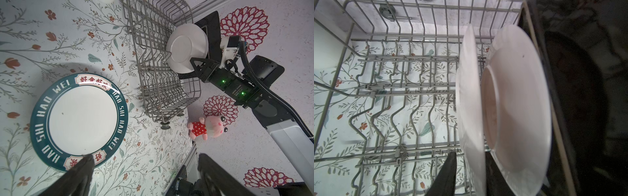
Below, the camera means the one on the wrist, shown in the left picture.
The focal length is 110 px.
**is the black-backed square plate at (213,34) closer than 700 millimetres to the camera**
yes

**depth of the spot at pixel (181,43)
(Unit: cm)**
The camera is 44.0 centimetres from the spot at pixel (181,43).

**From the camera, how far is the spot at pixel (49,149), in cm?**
Looks like 17.1 centimetres.

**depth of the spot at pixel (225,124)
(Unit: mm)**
Maybe 618 millimetres.

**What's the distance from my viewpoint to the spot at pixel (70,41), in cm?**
That's 22.3 centimetres.

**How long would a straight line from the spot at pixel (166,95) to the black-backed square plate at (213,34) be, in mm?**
About 277 millimetres apart.

